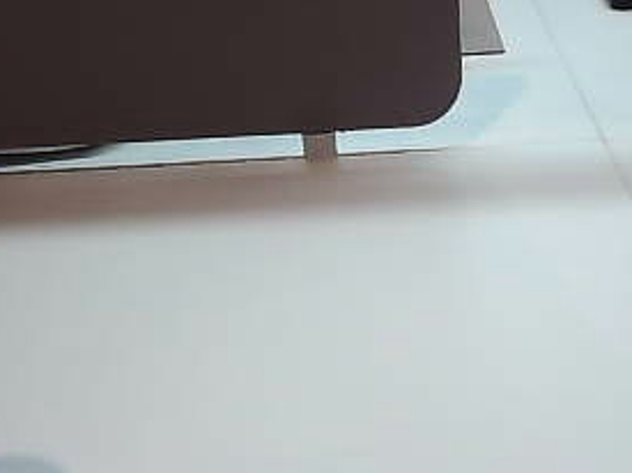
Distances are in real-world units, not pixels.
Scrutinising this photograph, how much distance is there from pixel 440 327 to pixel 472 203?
0.157 meters

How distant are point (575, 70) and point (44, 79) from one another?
1.428 ft

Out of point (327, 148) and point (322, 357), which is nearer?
point (322, 357)

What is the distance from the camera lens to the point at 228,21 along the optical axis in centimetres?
68.5

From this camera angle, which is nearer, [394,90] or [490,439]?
[490,439]

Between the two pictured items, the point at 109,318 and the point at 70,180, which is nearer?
the point at 109,318

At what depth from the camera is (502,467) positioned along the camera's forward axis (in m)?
0.395

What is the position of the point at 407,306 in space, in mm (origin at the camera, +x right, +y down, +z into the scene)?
(46, 35, 525)

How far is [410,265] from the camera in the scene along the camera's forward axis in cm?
56.7

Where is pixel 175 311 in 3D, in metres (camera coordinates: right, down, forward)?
(-0.072, 0.039, 0.547)

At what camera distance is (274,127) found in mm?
717

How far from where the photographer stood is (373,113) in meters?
0.708

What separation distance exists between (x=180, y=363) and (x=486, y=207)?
0.228m

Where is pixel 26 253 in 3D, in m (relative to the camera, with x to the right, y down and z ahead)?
(-0.168, 0.011, 0.633)

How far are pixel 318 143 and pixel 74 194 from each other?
0.166 metres

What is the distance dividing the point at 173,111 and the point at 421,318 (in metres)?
0.281

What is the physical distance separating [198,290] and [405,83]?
221 mm

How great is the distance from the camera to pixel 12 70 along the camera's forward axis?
0.712 m

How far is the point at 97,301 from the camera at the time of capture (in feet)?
1.853

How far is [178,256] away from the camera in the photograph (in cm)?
61.1

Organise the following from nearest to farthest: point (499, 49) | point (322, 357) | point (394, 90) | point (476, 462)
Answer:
point (476, 462) < point (322, 357) < point (394, 90) < point (499, 49)

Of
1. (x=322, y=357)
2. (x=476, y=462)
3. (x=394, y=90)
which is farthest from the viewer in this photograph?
(x=394, y=90)

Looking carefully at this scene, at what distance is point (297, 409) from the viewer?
1.474 feet
